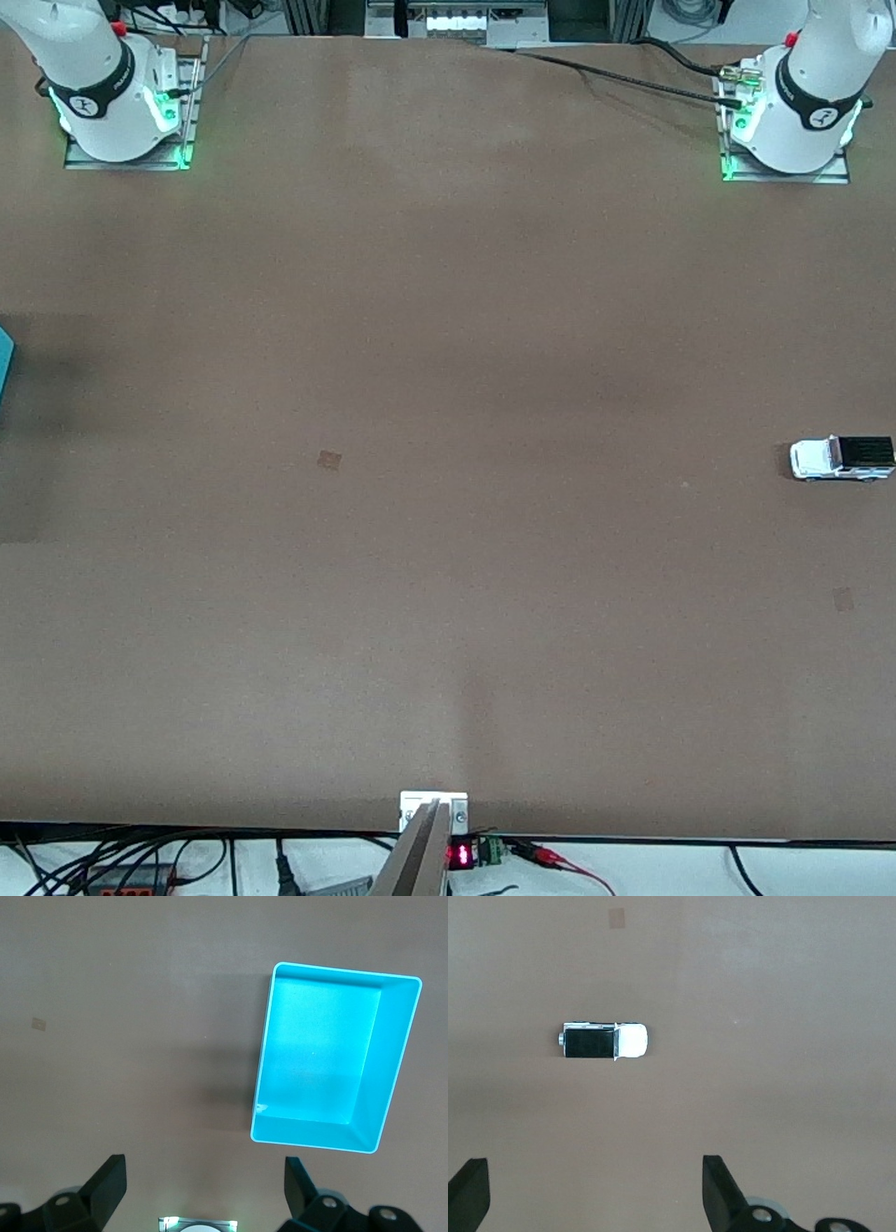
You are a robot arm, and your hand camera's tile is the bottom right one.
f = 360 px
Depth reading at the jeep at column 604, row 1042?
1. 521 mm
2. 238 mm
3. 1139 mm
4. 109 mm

1

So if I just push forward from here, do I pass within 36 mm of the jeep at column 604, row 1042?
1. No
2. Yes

2

